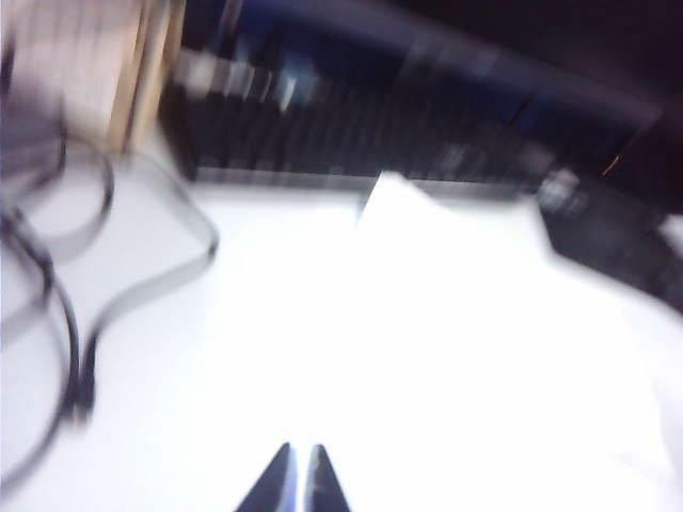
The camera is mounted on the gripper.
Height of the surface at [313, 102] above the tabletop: 4 centimeters
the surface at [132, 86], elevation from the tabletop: 6 centimeters
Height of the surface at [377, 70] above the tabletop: 5 centimeters
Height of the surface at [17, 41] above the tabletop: 8 centimeters
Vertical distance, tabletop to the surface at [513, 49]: 15 centimeters
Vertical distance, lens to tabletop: 24 centimeters
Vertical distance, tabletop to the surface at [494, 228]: 0 centimeters
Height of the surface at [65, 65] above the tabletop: 7 centimeters
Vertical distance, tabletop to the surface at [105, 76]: 7 centimeters
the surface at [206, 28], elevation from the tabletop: 6 centimeters
